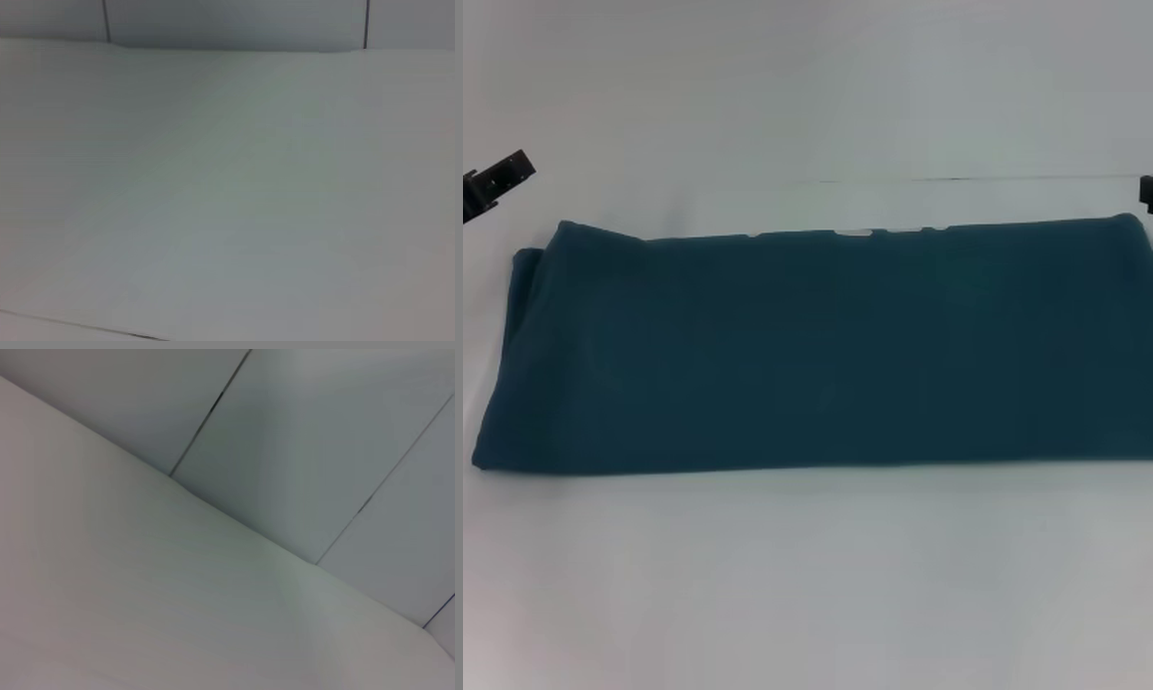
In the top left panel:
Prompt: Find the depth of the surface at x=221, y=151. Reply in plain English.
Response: Maybe 59.4 cm.

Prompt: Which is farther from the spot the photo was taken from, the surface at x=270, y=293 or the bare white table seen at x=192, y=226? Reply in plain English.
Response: Looks like the bare white table seen at x=192, y=226.

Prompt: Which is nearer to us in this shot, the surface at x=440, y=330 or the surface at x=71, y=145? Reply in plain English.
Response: The surface at x=440, y=330 is the nearer one.

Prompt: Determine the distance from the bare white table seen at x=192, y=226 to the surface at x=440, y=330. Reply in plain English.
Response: Somewhere around 19.5 cm.

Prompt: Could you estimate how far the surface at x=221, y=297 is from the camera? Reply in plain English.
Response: 40.2 cm or so.

